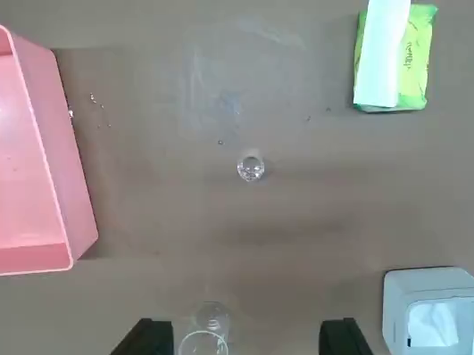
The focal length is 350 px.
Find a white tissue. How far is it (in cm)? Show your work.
Position in the image: (387, 15)
Opposite edges: (361, 49), (399, 54)
Size in the image = √((399 − 361)² + (54 − 49)²) = 38 px
Physical size ≈ 5.0 cm
Distance = focal length × physical size ÷ size in the image = 350 × 5.0 ÷ 38 = 46.1 cm
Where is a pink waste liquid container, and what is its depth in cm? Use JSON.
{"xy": [38, 222], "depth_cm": 57.6}
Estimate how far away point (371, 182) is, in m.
0.562
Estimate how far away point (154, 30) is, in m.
0.499
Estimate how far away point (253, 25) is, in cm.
49.7
